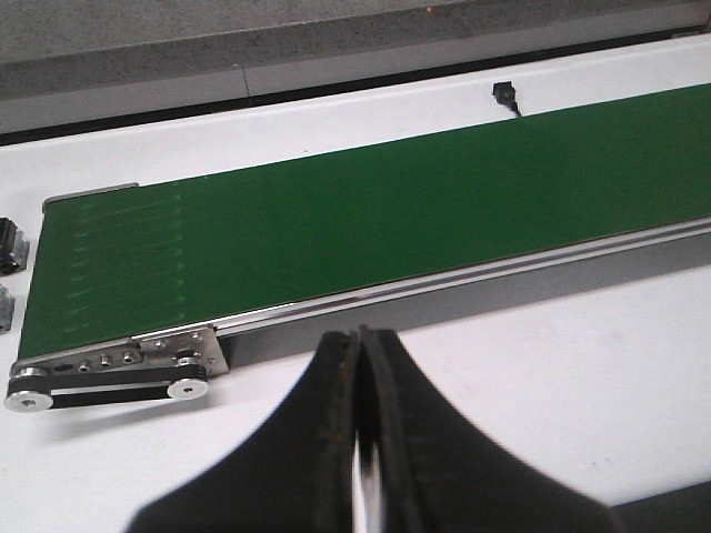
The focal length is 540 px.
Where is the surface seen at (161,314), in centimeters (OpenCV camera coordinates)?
(-13.5, 5.1, 38.0)

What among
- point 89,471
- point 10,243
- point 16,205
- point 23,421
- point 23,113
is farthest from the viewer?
point 23,113

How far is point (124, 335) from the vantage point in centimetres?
36.9

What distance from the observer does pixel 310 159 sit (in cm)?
47.8

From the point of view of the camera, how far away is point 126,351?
0.368 metres

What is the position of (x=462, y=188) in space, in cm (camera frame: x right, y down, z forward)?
(8.8, -4.4, 44.9)

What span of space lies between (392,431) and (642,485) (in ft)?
1.192

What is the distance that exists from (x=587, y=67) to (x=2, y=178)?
2.205 ft

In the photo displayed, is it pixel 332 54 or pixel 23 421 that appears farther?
pixel 332 54

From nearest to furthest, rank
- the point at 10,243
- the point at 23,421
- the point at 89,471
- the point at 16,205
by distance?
1. the point at 89,471
2. the point at 23,421
3. the point at 10,243
4. the point at 16,205

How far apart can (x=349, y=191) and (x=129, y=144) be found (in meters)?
0.292

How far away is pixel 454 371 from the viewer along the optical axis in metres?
0.420

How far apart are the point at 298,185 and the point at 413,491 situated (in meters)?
0.404

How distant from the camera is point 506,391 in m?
0.408

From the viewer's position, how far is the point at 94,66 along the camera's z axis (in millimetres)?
561

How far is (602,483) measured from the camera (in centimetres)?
36.4

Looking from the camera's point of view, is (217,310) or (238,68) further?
(238,68)

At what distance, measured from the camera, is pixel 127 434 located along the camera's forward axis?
1.298 feet

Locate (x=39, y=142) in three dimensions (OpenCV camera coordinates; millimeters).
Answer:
(-351, -110, 608)

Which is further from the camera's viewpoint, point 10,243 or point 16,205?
point 16,205

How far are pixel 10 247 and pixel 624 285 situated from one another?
53.1cm

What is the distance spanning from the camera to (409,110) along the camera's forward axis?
24.61 inches

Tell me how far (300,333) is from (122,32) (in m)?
0.370
